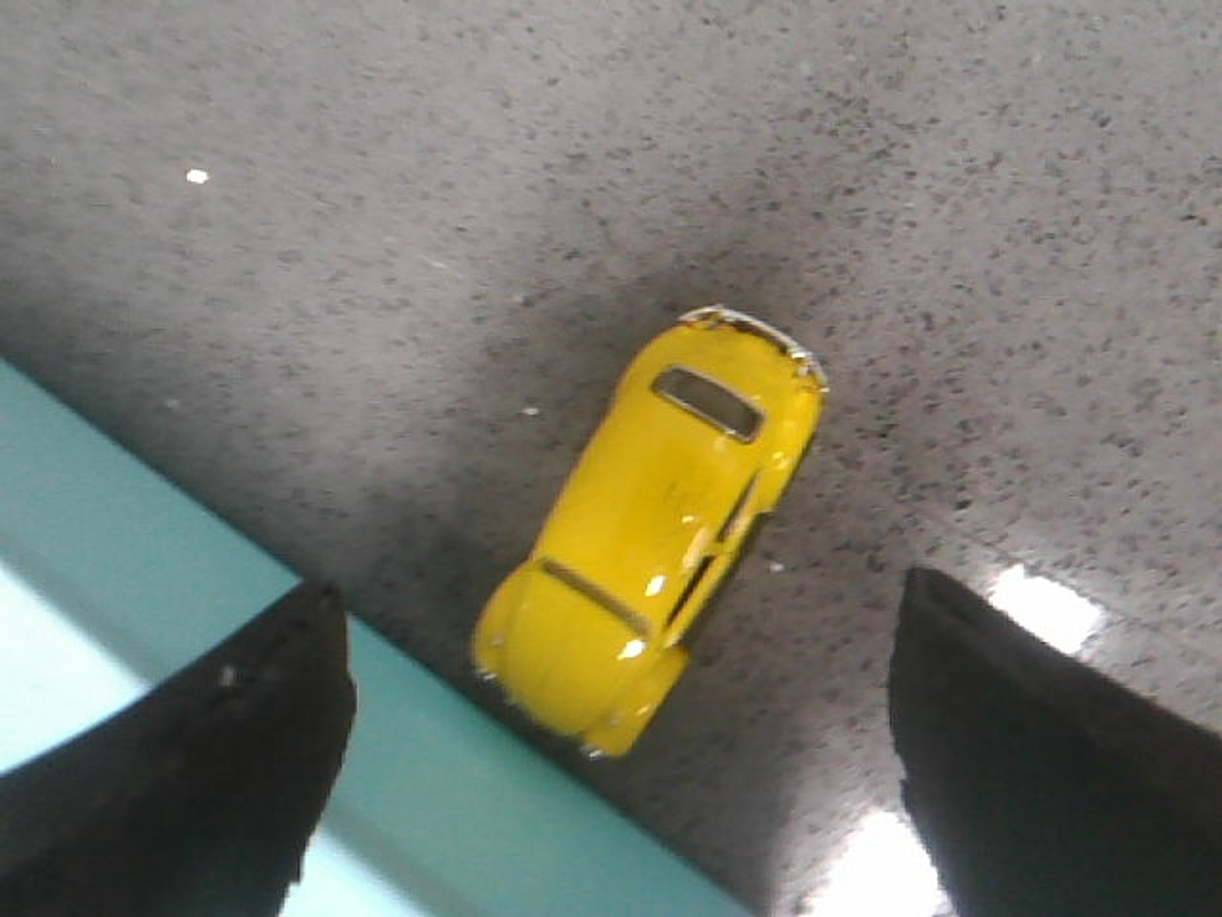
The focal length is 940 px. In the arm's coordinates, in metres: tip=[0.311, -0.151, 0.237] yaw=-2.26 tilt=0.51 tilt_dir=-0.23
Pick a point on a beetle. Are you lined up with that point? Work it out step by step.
Beetle: at (650, 526)
Where the gripper would land: (698, 612)
Gap right in the image ≈ -0.009 m
Gap up in the image ≈ 0.019 m
Image right, in the arm's axes = (cos(yaw), sin(yaw)) = (cos(-2.26), sin(-2.26)) = (-0.636, -0.772)
Image up, in the arm's axes = (-sin(yaw), cos(yaw)) = (0.772, -0.636)
Move = gap right * image right + gap up * image up = -0.009 * (-0.636, -0.772) + 0.019 * (0.772, -0.636) = (0.020, -0.005) m
Target = tip + move = (0.311, -0.151) + (0.020, -0.005) = (0.331, -0.156) m
Length of the move = sqrt(0.020^2 + (-0.005)^2) = 0.021 m
Lined up (within 0.02 m)? 0.021 >= 0.02, so no
